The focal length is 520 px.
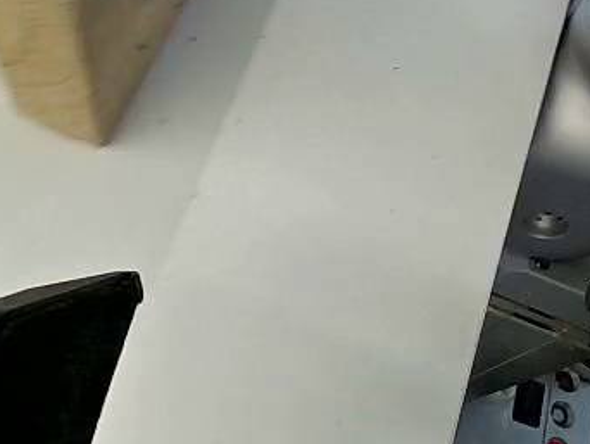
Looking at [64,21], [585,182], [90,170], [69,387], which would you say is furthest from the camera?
[585,182]

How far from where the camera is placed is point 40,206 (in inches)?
6.53

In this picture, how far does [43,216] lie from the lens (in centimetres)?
16.5

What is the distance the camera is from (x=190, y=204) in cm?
17.2

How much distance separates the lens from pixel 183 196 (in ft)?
0.567

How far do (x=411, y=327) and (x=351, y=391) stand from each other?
28 millimetres

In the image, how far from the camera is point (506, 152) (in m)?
0.197

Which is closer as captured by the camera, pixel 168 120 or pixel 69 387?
pixel 69 387

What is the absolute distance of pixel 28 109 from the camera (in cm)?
17.3

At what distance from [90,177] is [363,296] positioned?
0.298ft

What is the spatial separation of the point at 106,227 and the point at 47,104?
1.53 inches

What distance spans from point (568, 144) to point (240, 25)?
157mm

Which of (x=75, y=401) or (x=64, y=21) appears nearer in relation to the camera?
(x=75, y=401)

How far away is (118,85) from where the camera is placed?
17.1 centimetres

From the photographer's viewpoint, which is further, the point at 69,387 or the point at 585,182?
the point at 585,182

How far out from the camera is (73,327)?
0.084 meters

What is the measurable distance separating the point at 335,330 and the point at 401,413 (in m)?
0.031

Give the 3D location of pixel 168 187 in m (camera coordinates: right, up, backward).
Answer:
(-0.039, 0.011, -0.174)

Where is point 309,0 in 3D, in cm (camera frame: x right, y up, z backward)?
(0.7, 8.8, -21.5)

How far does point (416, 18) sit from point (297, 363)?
0.152 meters

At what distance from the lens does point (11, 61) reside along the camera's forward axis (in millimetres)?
158

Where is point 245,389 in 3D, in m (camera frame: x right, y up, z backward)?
(-0.014, -0.047, -0.150)

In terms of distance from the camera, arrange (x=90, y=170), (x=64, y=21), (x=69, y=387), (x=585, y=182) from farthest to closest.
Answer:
1. (x=585, y=182)
2. (x=90, y=170)
3. (x=64, y=21)
4. (x=69, y=387)
